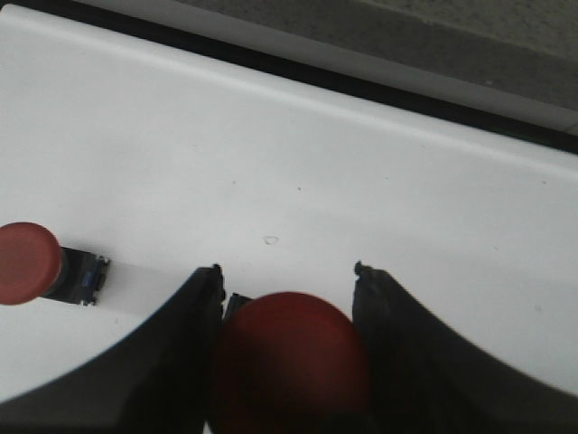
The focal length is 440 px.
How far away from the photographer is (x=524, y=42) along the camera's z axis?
229 mm

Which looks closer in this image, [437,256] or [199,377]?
[199,377]

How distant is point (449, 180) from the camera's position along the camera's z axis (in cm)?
30.8

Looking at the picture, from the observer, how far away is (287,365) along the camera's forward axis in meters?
0.097

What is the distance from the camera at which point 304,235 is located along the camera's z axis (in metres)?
0.290

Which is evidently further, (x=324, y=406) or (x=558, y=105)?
(x=558, y=105)

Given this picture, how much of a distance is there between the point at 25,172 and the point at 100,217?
57 millimetres

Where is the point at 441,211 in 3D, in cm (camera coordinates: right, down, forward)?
(10.3, 1.0, 30.2)

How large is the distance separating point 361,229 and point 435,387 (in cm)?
22.1

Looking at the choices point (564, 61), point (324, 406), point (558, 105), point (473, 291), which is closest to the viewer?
point (324, 406)

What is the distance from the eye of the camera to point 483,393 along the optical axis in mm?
66

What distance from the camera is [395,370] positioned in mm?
92

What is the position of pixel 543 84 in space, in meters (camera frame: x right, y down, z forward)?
(0.142, -0.063, 0.250)

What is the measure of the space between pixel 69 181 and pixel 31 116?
0.054m

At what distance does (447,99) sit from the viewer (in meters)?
0.311

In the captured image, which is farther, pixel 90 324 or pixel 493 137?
pixel 493 137

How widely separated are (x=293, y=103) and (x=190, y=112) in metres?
0.073

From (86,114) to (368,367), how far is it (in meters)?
0.268

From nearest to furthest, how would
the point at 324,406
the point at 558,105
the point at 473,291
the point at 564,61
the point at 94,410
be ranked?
the point at 94,410
the point at 324,406
the point at 564,61
the point at 558,105
the point at 473,291

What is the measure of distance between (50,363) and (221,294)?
0.189 m

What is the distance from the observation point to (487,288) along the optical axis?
11.40 inches

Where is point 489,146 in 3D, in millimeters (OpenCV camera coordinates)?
(143, -36, 318)

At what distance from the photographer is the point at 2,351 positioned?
0.258m
